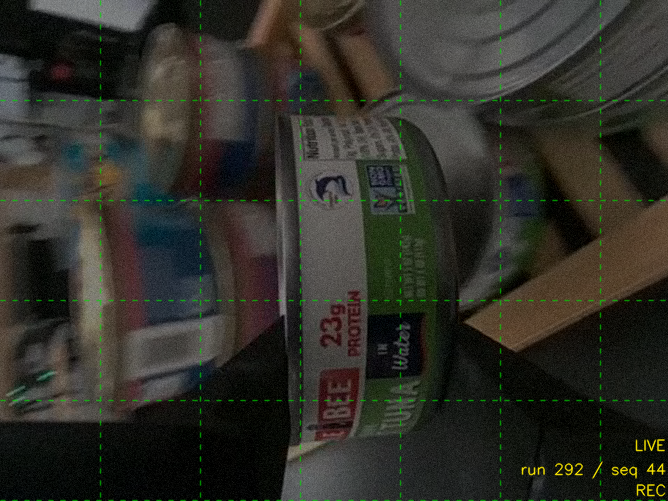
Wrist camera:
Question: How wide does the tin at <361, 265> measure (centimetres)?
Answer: Around 3.3 cm across.

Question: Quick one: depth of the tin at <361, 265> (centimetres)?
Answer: Close to 8.3 cm.

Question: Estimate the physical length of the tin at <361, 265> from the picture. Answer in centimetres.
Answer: I'd say 6.9 cm.

